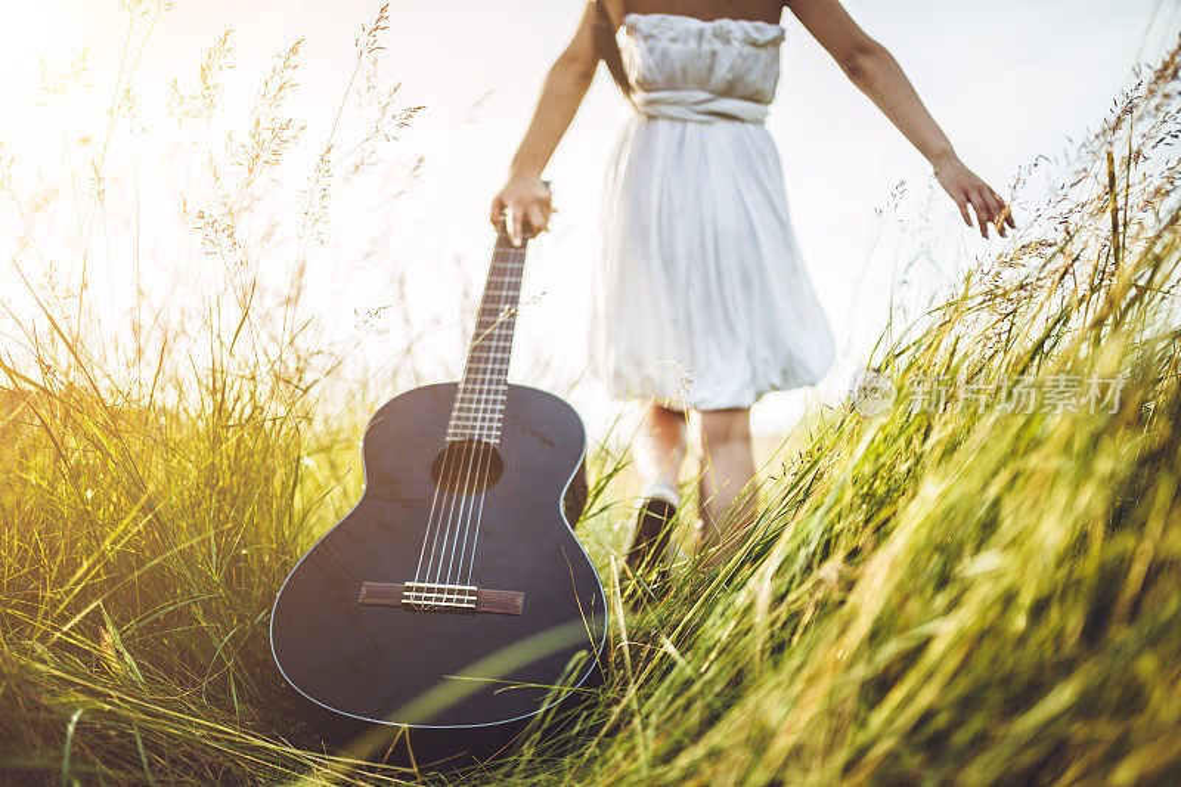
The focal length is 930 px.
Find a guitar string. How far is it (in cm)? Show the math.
Position in the image: (436, 508)
Edges: (418, 582), (498, 234)
Span in pixels = sqrt((498 - 418)**2 + (582 - 234)**2) = 357 px
True span ~ 54.3 cm
Distance from the camera = focal length * true span / span in pixels = 930 * 54.3 / 357 = 141.5 cm
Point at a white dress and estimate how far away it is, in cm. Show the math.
Position in the image: (703, 226)
Edges: (688, 16), (709, 406)
Span in pixels = sqrt((709 - 688)**2 + (406 - 16)**2) = 391 px
True span ~ 73.5 cm
Distance from the camera = focal length * true span / span in pixels = 930 * 73.5 / 391 = 174.8 cm
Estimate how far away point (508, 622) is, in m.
1.274
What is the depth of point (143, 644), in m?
1.377
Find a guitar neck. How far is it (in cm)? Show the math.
Position in the image: (490, 349)
Edges: (471, 439), (502, 228)
Span in pixels = sqrt((502 - 471)**2 + (439 - 228)**2) = 213 px
True span ~ 38.2 cm
Distance from the camera = focal length * true span / span in pixels = 930 * 38.2 / 213 = 166.8 cm
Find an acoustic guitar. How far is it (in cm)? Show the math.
Position in the image: (452, 563)
Edges: (394, 744), (523, 244)
Span in pixels = sqrt((523 - 394)**2 + (744 - 244)**2) = 516 px
True span ~ 73.5 cm
Distance from the camera = focal length * true span / span in pixels = 930 * 73.5 / 516 = 132.5 cm
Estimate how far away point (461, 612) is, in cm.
128.9
